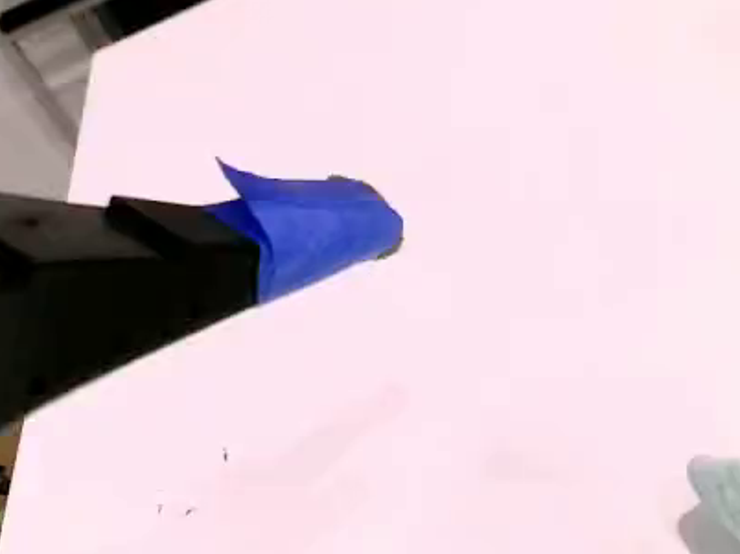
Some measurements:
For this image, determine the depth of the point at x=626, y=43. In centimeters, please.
Roughly 34.3 cm
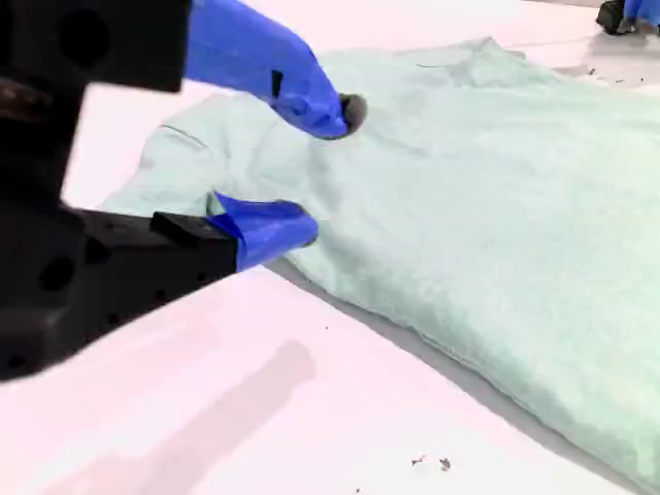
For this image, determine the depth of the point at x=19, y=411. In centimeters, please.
Roughly 13.0 cm
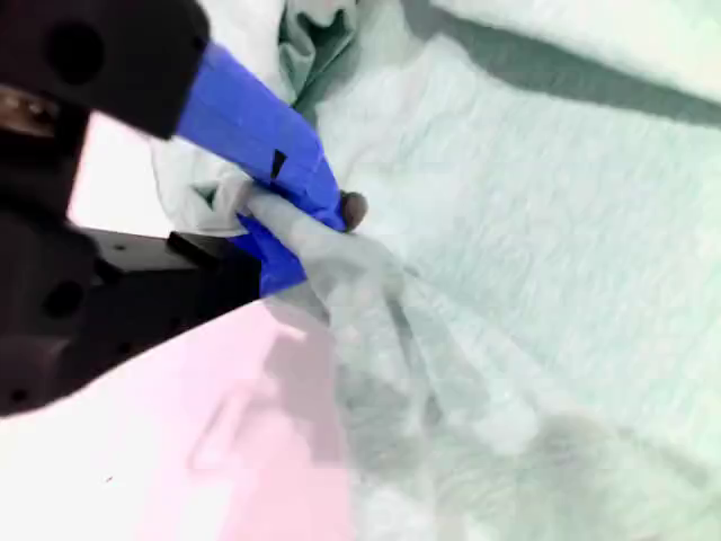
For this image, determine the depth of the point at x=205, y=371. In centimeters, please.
Roughly 17.0 cm
